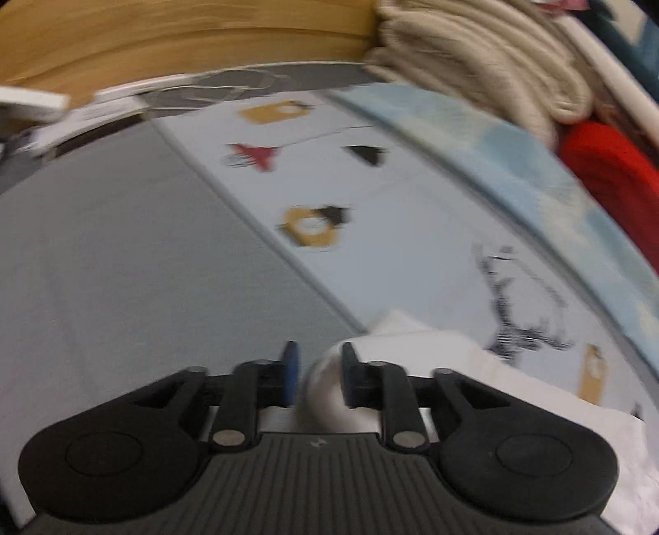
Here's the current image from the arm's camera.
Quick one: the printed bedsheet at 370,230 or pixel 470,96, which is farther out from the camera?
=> Pixel 470,96.
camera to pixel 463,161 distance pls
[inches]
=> Around 18.3in.
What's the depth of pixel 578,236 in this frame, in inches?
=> Around 16.6in.
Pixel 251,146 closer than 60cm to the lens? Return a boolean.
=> True
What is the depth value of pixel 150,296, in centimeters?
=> Around 22.5cm.
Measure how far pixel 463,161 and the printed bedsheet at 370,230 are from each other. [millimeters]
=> Around 279mm.
